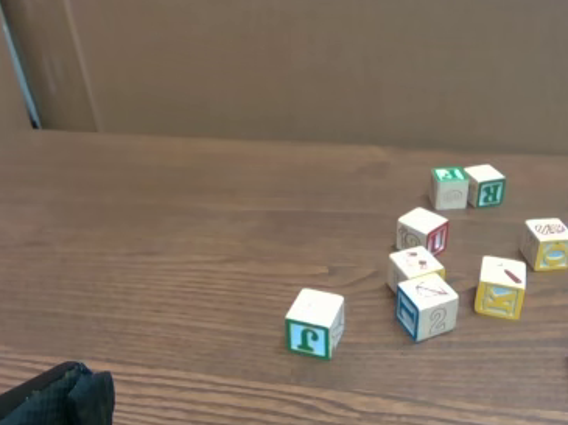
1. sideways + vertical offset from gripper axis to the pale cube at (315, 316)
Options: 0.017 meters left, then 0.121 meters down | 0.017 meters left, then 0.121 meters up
0.017 meters left, then 0.121 meters down
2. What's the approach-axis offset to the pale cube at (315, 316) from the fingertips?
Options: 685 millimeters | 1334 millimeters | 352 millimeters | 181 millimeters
181 millimeters
